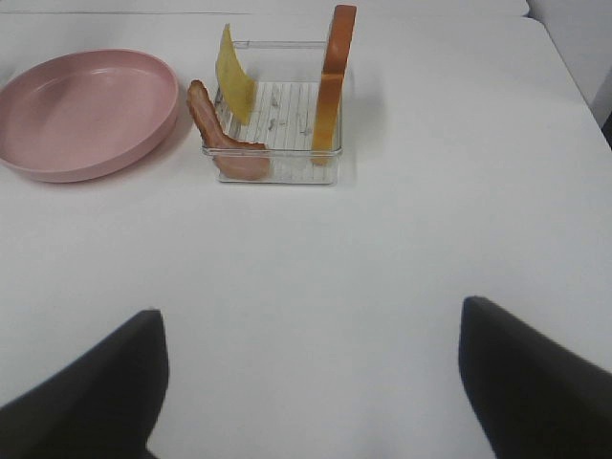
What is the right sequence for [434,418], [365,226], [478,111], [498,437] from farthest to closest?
1. [478,111]
2. [365,226]
3. [434,418]
4. [498,437]

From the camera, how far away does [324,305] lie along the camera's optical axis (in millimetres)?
390

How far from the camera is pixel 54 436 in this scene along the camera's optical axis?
0.068 metres

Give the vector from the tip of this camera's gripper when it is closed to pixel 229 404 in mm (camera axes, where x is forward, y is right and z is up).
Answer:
(222, -55, -106)

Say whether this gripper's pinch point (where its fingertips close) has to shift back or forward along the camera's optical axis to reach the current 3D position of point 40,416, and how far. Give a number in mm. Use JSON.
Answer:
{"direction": "back", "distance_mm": 48}

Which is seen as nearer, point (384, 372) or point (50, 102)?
point (384, 372)

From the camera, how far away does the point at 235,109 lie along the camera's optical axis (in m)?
0.521

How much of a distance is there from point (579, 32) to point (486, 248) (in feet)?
1.036

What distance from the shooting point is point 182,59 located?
24.12 inches

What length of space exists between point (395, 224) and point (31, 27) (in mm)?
574

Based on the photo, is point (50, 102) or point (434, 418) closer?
point (434, 418)

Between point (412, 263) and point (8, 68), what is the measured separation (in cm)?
54.8

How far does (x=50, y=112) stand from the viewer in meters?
0.544

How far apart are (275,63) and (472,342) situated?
51.0 cm

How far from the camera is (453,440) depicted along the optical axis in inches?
12.79

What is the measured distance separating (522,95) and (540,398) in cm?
54.5

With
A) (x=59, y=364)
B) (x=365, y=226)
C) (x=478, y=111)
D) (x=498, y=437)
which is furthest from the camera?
(x=478, y=111)

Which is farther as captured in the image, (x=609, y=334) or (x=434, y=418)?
(x=609, y=334)

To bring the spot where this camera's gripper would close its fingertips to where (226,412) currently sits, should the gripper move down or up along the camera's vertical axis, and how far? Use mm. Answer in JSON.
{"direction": "down", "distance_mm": 110}

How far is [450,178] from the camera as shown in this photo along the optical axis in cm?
47.8

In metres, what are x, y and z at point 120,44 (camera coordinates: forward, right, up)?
(0.634, -0.244, 0.220)

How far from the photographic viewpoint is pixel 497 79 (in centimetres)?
57.7

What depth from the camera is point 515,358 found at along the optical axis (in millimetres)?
92

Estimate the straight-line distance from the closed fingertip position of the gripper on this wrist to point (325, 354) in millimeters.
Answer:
256

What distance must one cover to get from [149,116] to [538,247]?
0.419 m

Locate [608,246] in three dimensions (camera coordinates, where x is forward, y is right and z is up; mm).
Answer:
(423, 265, -30)

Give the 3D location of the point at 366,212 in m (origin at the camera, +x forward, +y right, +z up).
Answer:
(0.452, 0.058, -0.001)
